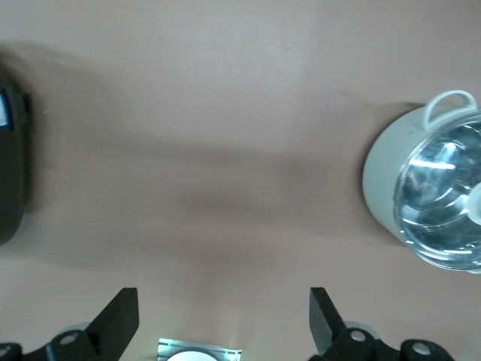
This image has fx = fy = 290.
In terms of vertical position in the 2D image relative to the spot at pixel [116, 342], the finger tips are further up.
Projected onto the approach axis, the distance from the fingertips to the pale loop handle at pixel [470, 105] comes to 255 mm.
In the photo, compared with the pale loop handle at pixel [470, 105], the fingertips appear lower.
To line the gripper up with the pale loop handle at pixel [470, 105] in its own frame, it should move 328 mm to the right and 150 mm up.
